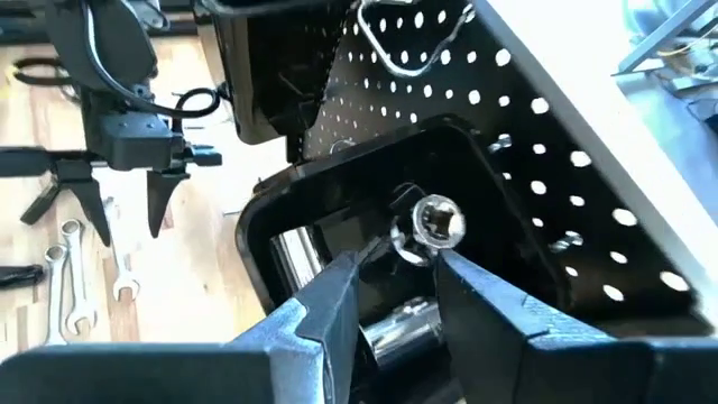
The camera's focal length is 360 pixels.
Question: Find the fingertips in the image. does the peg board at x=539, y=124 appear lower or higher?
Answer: higher

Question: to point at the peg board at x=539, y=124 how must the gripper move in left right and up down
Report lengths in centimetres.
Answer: 5.4 to the right / 3.6 up

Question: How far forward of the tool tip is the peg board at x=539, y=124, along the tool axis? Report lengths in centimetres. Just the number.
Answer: 4.4

